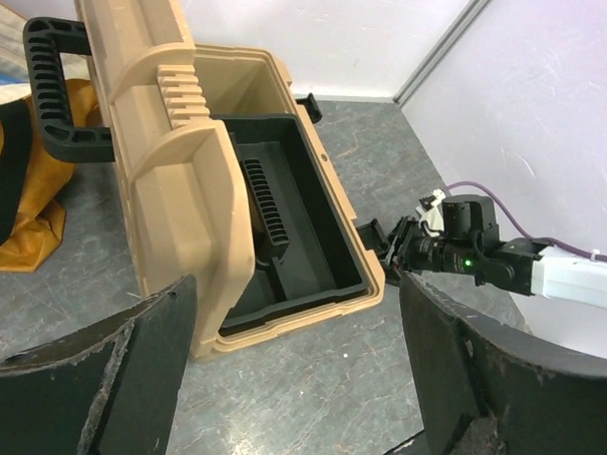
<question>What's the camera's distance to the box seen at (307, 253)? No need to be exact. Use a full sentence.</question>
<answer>Measured from the camera, the box seen at (307, 253) is 536 millimetres away.</answer>
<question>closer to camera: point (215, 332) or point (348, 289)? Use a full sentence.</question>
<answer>Weighing point (215, 332) against point (348, 289) for camera distance, the nearer is point (215, 332).</answer>
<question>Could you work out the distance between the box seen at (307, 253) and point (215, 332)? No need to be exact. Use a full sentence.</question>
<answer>The vector from the box seen at (307, 253) to point (215, 332) has a length of 261 millimetres.</answer>
